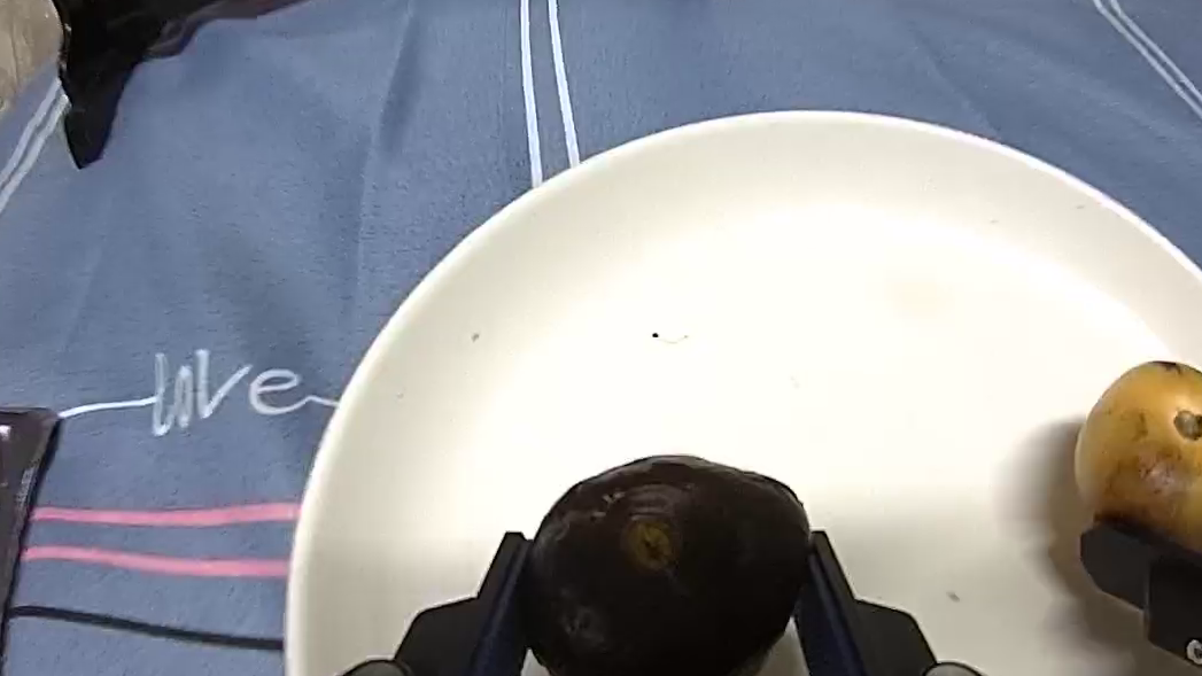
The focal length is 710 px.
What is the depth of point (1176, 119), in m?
0.247
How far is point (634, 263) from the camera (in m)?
0.184
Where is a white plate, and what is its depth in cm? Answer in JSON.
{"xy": [888, 316], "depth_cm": 18.5}
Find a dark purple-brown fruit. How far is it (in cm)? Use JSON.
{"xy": [664, 569], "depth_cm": 10.3}
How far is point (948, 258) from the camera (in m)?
0.191
